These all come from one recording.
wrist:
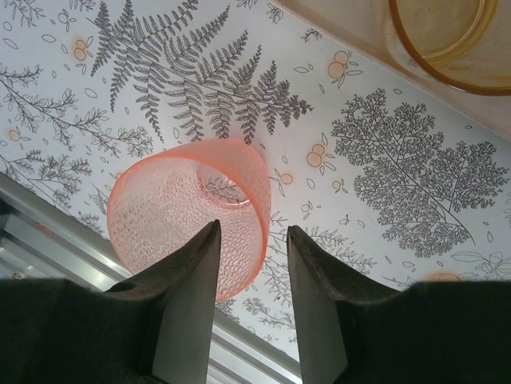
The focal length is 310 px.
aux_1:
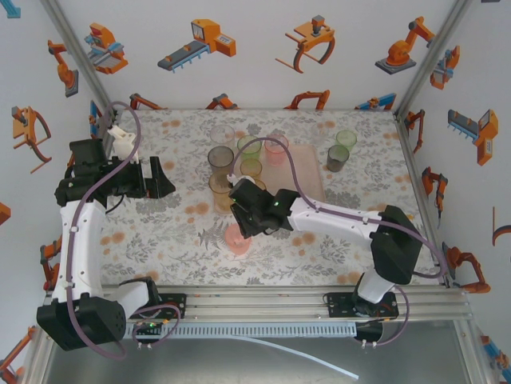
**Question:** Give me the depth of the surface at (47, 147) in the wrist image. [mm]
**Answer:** 253 millimeters

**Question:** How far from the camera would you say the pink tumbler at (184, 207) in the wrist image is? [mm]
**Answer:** 214 millimeters

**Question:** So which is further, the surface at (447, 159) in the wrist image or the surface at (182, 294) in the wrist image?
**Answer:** the surface at (447, 159) in the wrist image

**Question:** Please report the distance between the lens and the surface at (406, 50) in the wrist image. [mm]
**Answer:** 109 millimeters

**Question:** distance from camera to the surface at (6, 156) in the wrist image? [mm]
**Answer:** 263 millimeters

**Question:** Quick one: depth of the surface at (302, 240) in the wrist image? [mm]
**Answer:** 120 millimeters

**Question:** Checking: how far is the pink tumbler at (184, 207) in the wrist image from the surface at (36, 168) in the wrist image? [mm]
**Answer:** 147 millimeters

